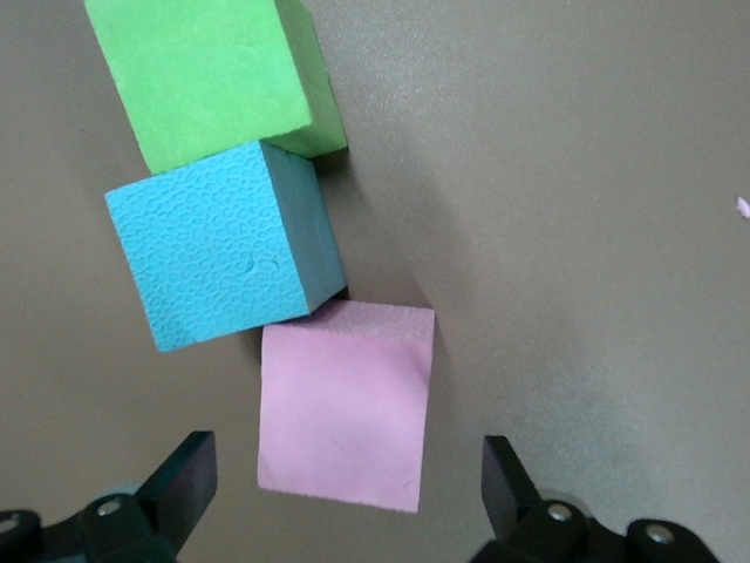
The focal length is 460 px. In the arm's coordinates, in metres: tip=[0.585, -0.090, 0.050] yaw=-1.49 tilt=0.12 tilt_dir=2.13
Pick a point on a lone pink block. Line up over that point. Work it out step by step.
Lone pink block: pixel (346, 405)
Going straight down, the gripper lands at: (350, 458)
Error right in the picture ≈ 0.001 m
Error up in the picture ≈ 0.022 m
Picture right, in the arm's axes = (cos(yaw), sin(yaw)) = (cos(-1.49), sin(-1.49)) = (0.081, -0.997)
Picture up, in the arm's axes = (-sin(yaw), cos(yaw)) = (0.997, 0.081)
Move = error right · picture right + error up · picture up = 0.001 · (0.081, -0.997) + 0.022 · (0.997, 0.081) = (0.022, 0.001) m
Goal = tip + move = (0.585, -0.090) + (0.022, 0.001) = (0.607, -0.089) m
Length of the move = √(0.022² + 0.001²) = 0.022 m
Lined up to begin with (within 0.02 m)? 0.022 ≥ 0.02, so no
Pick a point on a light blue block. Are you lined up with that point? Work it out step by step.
Light blue block: pixel (223, 248)
Going straight down, the gripper lands at: (350, 458)
Error right in the picture ≈ -0.039 m
Error up in the picture ≈ 0.077 m
Picture right, in the arm's axes = (cos(yaw), sin(yaw)) = (cos(-1.49), sin(-1.49)) = (0.081, -0.997)
Picture up, in the arm's axes = (-sin(yaw), cos(yaw)) = (0.997, 0.081)
Move = error right · picture right + error up · picture up = -0.039 · (0.081, -0.997) + 0.077 · (0.997, 0.081) = (0.074, 0.045) m
Goal = tip + move = (0.585, -0.090) + (0.074, 0.045) = (0.659, -0.045) m
Length of the move = √(0.074² + 0.045²) = 0.087 m
Lined up (within 0.02 m)? 0.087 ≥ 0.02, so no
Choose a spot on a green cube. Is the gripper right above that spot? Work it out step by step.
Green cube: pixel (205, 75)
Going straight down, the gripper lands at: (350, 458)
Error right in the picture ≈ -0.041 m
Error up in the picture ≈ 0.133 m
Picture right, in the arm's axes = (cos(yaw), sin(yaw)) = (cos(-1.49), sin(-1.49)) = (0.081, -0.997)
Picture up, in the arm's axes = (-sin(yaw), cos(yaw)) = (0.997, 0.081)
Move = error right · picture right + error up · picture up = -0.041 · (0.081, -0.997) + 0.133 · (0.997, 0.081) = (0.129, 0.052) m
Goal = tip + move = (0.585, -0.090) + (0.129, 0.052) = (0.714, -0.038) m
Length of the move = √(0.129² + 0.052²) = 0.139 m
Lined up (within 0.02 m)? 0.139 ≥ 0.02, so no
